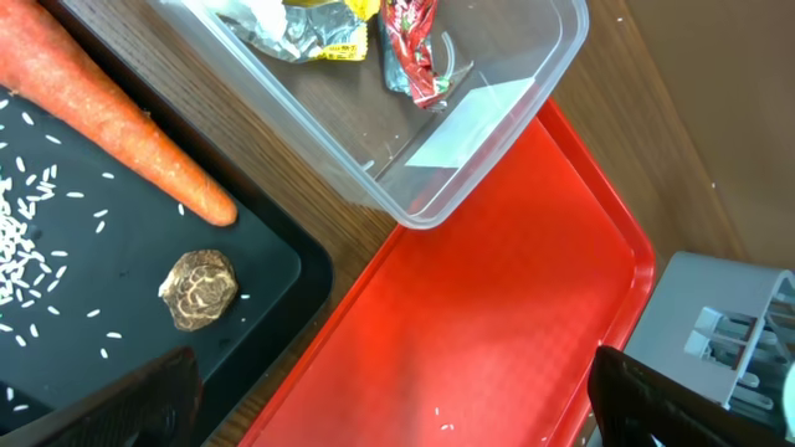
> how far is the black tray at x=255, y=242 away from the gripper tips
approximately 18.8 centimeters
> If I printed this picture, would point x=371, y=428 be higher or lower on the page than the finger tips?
lower
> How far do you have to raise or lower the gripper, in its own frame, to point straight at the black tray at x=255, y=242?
5.2 centimeters down
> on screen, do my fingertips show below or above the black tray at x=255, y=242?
below
